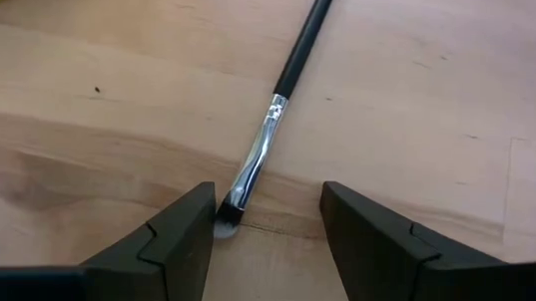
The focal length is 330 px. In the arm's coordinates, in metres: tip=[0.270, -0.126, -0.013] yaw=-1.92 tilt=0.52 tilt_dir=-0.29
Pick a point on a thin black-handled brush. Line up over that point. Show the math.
Thin black-handled brush: pixel (232, 209)
Spot straight below the gripper: (276, 200)
Gap right in the image ≈ -0.015 m
Gap up in the image ≈ -0.003 m
Image right, in the arm's axes = (cos(yaw), sin(yaw)) = (cos(-1.92), sin(-1.92)) = (-0.342, -0.940)
Image up, in the arm's axes = (-sin(yaw), cos(yaw)) = (0.940, -0.342)
Move = gap right · image right + gap up · image up = -0.015 · (-0.342, -0.940) + (-0.003) · (0.940, -0.342) = (0.002, 0.015) m
New position = tip + move = (0.270, -0.126) + (0.002, 0.015) = (0.272, -0.111) m
Distance to move = √(0.002² + 0.015²) = 0.015 m
Lined up before the move (within 0.02 m)? 0.015 < 0.02, so yes
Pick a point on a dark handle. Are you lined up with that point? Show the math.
Dark handle: pixel (298, 57)
Spot straight below the gripper: (276, 200)
Gap right in the image ≈ 0.008 m
Gap up in the image ≈ 0.051 m
Image right, in the arm's axes = (cos(yaw), sin(yaw)) = (cos(-1.92), sin(-1.92)) = (-0.342, -0.940)
Image up, in the arm's axes = (-sin(yaw), cos(yaw)) = (0.940, -0.342)
Move = gap right · image right + gap up · image up = 0.008 · (-0.342, -0.940) + 0.051 · (0.940, -0.342) = (0.045, -0.025) m
New position = tip + move = (0.270, -0.126) + (0.045, -0.025) = (0.315, -0.151) m
Distance to move = √(0.045² + (-0.025)²) = 0.051 m
Lined up (within 0.02 m)? 0.051 ≥ 0.02, so no
